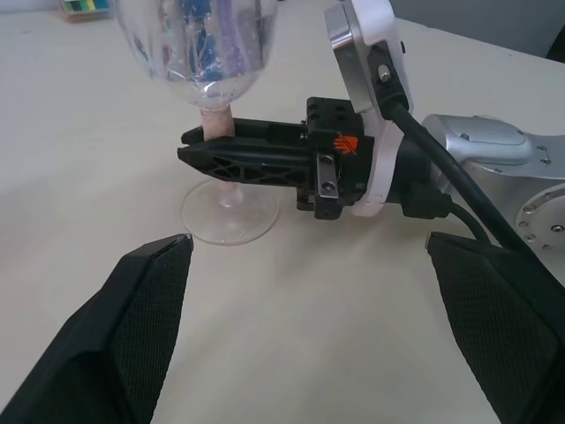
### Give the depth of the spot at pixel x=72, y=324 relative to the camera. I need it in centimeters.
6.2 cm or so.

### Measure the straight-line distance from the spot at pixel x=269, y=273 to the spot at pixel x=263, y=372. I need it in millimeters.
Somewhere around 58 mm.

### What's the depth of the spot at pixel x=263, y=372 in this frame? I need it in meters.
Close to 0.162 m.

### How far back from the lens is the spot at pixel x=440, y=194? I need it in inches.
It's 7.0 in away.

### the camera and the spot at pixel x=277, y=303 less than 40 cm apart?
Yes

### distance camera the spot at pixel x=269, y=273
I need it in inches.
Roughly 8.1 in.

